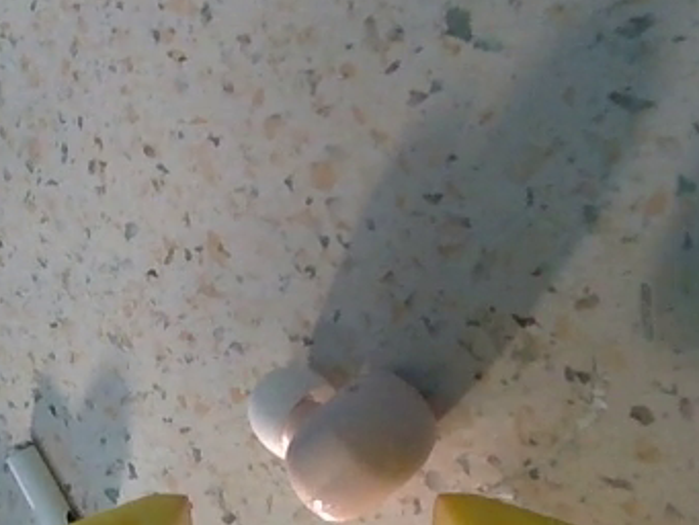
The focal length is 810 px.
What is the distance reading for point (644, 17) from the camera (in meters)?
0.080

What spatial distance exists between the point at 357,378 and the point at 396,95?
0.037 meters

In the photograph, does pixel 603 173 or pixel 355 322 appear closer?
pixel 603 173

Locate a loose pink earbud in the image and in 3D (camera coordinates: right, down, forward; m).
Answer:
[349, 441], at (0.000, 0.021, 0.097)

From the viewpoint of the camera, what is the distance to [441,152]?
96mm

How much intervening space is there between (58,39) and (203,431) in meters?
0.071

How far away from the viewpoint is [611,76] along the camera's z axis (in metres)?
0.083

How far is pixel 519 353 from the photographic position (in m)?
0.096

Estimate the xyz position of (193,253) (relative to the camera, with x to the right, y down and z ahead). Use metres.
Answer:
(-0.025, -0.001, 0.125)

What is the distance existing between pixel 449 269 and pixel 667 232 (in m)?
0.026

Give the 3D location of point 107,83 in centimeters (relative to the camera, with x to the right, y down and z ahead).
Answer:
(-4.0, -2.9, 12.8)

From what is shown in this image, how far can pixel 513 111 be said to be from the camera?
3.54 inches

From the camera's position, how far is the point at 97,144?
0.133 m

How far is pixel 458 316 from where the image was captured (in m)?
0.100

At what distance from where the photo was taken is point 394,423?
9.8 cm

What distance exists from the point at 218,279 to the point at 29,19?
0.197 feet

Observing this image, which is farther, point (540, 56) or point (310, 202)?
point (310, 202)
